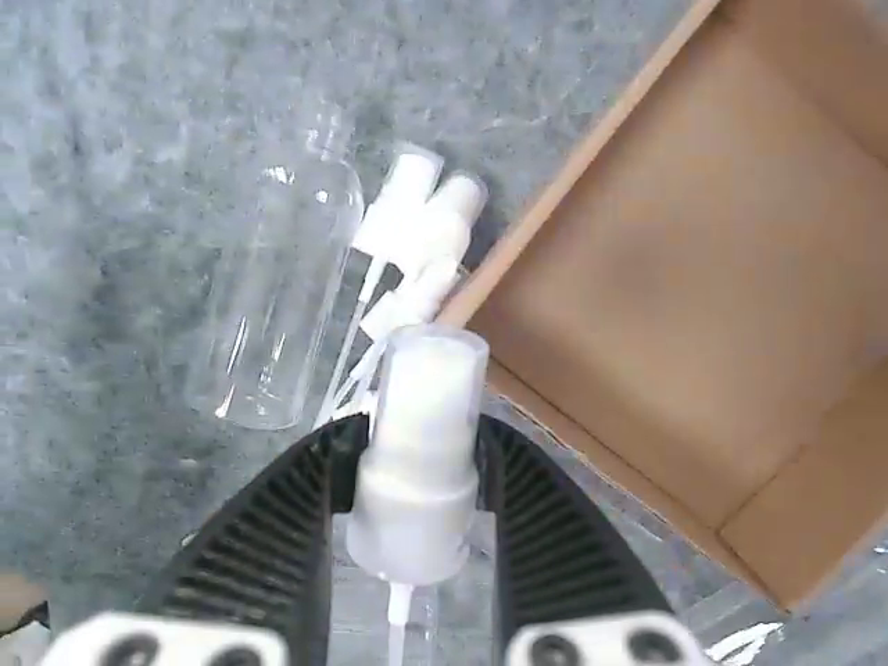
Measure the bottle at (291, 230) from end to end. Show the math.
Real span ≈ 13.1 cm
Opposite edges: (234, 420), (330, 104)
Apparent span = √((330 - 234)² + (420 - 104)²) = 330 px
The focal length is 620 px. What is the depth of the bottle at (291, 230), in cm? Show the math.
Distance from the camera = focal length × real span / apparent span = 620 × 13.1 / 330 = 24.6 cm
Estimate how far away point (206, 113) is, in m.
0.24
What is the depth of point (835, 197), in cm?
24.9
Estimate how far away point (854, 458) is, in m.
0.24
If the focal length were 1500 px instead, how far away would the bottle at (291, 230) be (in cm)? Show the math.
Distance from the camera = focal length × real span / apparent span = 1500 × 13.1 / 330 = 59.5 cm
